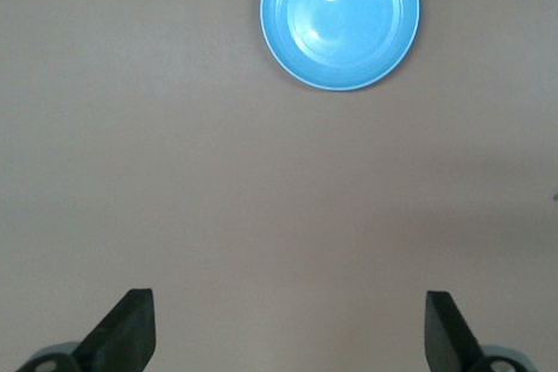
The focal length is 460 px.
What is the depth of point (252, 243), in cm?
63.5
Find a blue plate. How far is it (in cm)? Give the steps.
Pixel: (340, 7)
Edges: (260, 9), (418, 9)
Span in pixels = 418 - 260 = 158 px
Actual span ≈ 19.8 cm
Distance from the camera = focal length × actual span / span in pixels = 460 × 19.8 / 158 = 57.6 cm
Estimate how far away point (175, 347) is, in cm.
65.7
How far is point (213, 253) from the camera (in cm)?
64.0
